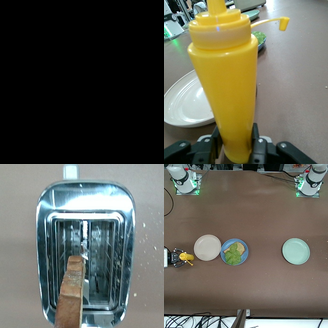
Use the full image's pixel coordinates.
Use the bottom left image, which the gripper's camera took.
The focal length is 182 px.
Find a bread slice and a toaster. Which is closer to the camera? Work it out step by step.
Bread slice: pixel (70, 299), depth ≈ 13.2 cm
Toaster: pixel (86, 252), depth ≈ 28.0 cm
Compare the depths: 13.2 < 28.0
Closer: bread slice
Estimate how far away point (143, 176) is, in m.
0.410
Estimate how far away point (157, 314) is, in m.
0.511
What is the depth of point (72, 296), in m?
0.134
